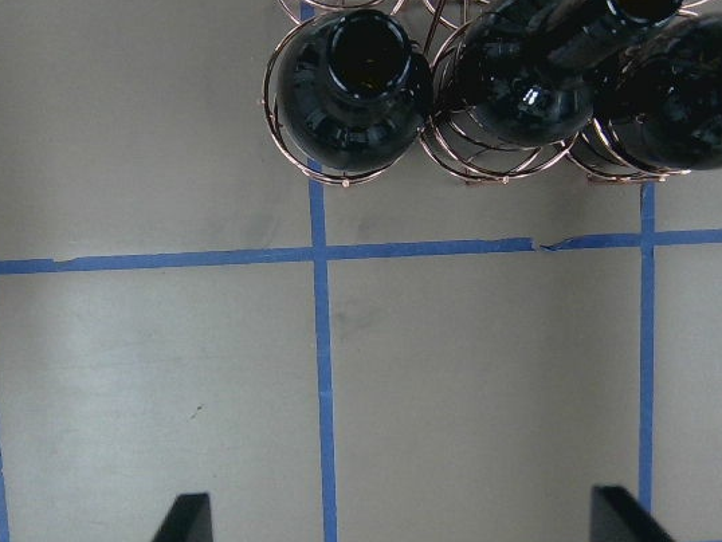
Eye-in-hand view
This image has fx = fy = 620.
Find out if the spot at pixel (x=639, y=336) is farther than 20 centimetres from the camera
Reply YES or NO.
YES
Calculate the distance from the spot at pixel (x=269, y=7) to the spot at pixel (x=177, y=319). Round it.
approx. 23 centimetres
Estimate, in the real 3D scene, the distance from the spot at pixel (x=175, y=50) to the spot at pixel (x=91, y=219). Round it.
approx. 13 centimetres
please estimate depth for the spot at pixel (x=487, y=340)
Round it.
approx. 45 centimetres
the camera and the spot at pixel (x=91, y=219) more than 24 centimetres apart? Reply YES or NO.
YES
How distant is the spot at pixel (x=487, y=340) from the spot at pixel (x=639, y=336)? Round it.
approx. 11 centimetres
